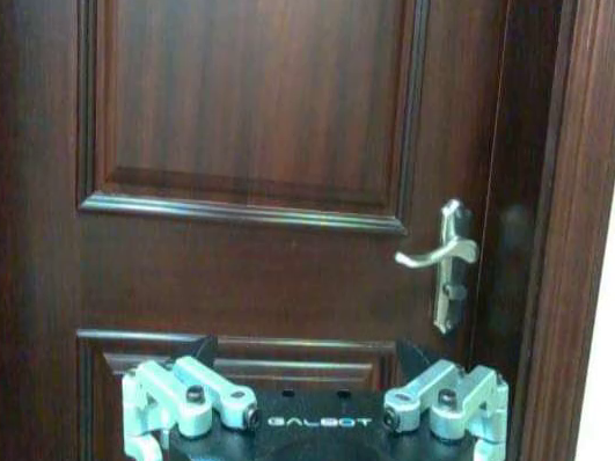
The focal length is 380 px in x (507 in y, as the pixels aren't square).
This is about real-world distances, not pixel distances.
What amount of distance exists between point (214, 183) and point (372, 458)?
0.413m

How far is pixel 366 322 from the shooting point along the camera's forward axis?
21.27 inches

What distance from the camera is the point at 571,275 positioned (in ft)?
1.492

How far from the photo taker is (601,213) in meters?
0.447

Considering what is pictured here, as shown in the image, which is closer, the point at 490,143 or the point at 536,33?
the point at 536,33

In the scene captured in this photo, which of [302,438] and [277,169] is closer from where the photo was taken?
[302,438]

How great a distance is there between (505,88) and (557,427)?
329 millimetres

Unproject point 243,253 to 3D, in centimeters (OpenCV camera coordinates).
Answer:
(-8.7, 2.3, 50.3)

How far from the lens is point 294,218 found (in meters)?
0.510

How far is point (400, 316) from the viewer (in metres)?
0.547

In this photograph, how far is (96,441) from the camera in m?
0.501

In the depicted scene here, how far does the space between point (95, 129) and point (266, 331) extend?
0.980 ft

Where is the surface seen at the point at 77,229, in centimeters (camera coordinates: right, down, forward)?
(-29.7, 0.0, 46.7)

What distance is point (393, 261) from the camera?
537 millimetres

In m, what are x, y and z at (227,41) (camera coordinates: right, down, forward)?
(-0.103, -0.183, 0.475)

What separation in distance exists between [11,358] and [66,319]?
81 millimetres

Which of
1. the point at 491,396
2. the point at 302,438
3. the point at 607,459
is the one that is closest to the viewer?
the point at 302,438

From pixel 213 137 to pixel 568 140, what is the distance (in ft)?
1.393

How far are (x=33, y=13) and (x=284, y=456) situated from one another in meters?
0.519

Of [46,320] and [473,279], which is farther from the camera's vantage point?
[473,279]

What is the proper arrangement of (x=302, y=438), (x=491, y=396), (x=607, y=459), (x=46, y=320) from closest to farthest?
(x=302, y=438) < (x=491, y=396) < (x=46, y=320) < (x=607, y=459)

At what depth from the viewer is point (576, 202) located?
448 millimetres

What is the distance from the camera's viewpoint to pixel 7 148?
1.453 ft
